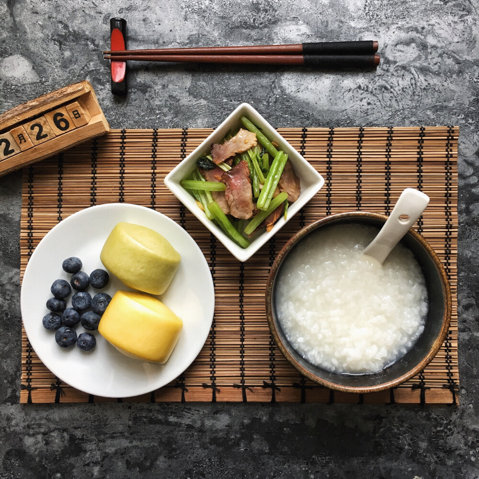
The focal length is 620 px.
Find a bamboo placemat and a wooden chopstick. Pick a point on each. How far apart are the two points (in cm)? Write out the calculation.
Bamboo placemat: at (245, 284), depth ≈ 53.9 cm
Wooden chopstick: at (262, 60), depth ≈ 53.7 cm
Offset across the image ≈ 19.4 cm
Depth offset = 53.9 - 53.7 = 0.2 cm
Straight-line distance = √(offset across the image² + depth offset²) = √(19.4² + 0.2²) = 19.4 cm
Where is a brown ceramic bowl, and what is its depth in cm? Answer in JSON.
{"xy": [424, 340], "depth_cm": 48.7}
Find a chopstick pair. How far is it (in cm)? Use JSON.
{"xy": [264, 53], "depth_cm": 53.8}
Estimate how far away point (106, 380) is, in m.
0.53
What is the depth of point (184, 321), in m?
0.53
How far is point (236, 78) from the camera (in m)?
0.55
